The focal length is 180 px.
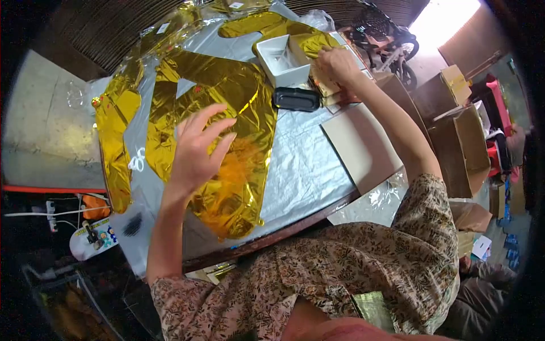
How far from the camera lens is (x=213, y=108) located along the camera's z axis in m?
0.277

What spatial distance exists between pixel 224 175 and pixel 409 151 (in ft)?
1.333

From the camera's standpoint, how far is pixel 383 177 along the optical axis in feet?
1.171

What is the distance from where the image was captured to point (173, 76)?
443 mm

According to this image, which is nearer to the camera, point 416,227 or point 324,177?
point 416,227

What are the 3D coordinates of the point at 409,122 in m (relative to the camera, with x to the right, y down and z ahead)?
(0.272, -0.091, 0.247)

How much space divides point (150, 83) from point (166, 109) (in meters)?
0.149

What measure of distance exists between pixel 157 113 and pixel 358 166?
58.1cm

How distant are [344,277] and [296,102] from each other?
387 millimetres

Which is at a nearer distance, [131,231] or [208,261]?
[208,261]

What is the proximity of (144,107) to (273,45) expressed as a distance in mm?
450

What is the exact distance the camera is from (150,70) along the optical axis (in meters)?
0.443

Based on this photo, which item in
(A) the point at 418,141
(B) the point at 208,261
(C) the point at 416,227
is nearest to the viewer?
(C) the point at 416,227

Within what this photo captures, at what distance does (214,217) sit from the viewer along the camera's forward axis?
15.91 inches

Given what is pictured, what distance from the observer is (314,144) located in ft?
1.308

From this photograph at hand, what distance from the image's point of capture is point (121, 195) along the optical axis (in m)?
0.434

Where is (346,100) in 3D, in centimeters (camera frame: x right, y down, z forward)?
(19.5, -17.3, 38.3)

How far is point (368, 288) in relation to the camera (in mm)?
173

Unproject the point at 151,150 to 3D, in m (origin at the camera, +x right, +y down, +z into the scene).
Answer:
(-0.343, -0.056, 0.426)

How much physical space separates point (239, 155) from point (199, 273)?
876 mm

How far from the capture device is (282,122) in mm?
410

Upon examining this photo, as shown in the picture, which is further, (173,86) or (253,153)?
(173,86)

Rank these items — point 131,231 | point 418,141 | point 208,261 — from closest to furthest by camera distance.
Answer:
1. point 418,141
2. point 208,261
3. point 131,231
